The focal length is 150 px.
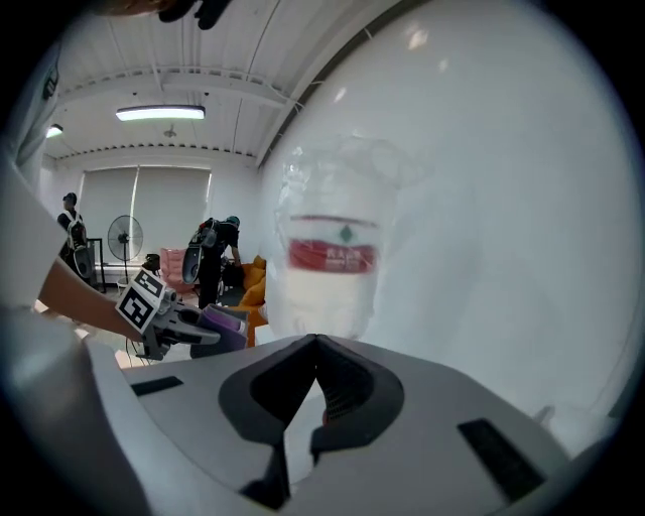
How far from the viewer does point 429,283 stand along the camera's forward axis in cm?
42.6

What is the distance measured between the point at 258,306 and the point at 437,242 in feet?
4.44

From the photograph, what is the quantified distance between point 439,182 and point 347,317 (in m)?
0.50

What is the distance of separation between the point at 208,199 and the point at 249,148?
51.92 inches

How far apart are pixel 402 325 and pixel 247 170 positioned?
12.135 feet

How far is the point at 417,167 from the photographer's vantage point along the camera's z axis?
44.5cm

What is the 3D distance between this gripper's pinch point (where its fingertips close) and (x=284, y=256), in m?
0.20

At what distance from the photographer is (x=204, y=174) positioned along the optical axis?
8.215 feet

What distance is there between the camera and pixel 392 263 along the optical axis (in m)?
0.55

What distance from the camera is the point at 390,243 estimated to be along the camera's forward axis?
0.56 meters

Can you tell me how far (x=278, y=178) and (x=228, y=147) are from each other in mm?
1794

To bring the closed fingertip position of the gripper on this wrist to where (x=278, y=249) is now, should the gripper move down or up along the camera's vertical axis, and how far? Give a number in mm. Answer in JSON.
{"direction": "up", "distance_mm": 72}

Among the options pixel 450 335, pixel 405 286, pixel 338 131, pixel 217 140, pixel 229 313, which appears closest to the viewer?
pixel 229 313

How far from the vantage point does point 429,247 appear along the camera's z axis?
43.0 cm

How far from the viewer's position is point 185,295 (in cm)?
222.6

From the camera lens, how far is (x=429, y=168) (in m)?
0.41

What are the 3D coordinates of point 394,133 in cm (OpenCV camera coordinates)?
(31.7, -53.6, 50.4)

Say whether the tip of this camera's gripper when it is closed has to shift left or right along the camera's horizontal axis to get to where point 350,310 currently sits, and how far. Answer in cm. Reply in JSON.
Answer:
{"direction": "right", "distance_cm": 6.5}

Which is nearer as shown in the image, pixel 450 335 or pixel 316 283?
pixel 316 283

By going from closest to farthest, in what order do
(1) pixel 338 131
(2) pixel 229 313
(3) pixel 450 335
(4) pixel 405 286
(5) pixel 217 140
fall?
(2) pixel 229 313, (3) pixel 450 335, (4) pixel 405 286, (1) pixel 338 131, (5) pixel 217 140

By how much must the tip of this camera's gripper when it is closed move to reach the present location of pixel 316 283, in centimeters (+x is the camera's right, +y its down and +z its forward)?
(0.1, -0.7, 16.6)

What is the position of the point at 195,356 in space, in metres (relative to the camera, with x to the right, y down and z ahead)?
(-0.259, 0.202, 0.228)

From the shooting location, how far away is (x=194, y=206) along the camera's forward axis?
2.52m

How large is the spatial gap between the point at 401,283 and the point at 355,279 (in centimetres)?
33.3

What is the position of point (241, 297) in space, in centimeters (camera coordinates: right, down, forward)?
(-97.1, 48.3, 171.7)

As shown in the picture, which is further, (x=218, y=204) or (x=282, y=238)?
(x=218, y=204)
